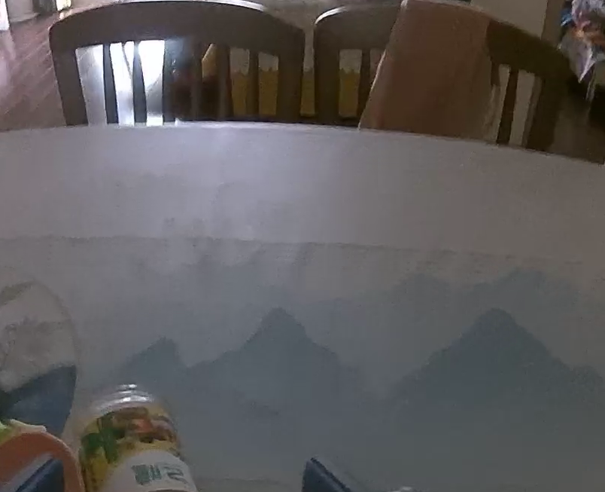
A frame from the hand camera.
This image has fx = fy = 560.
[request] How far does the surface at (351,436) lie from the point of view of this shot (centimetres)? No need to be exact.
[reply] Maybe 25 cm.
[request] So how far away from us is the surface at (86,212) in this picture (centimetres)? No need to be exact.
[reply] Its depth is about 39 cm.
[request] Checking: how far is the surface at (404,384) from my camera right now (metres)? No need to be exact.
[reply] About 0.28 m.
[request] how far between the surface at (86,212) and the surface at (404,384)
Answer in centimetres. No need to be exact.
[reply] The distance is about 25 cm.
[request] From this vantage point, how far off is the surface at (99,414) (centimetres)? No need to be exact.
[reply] Roughly 20 cm from the viewpoint.
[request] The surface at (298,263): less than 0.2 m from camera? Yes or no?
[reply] no
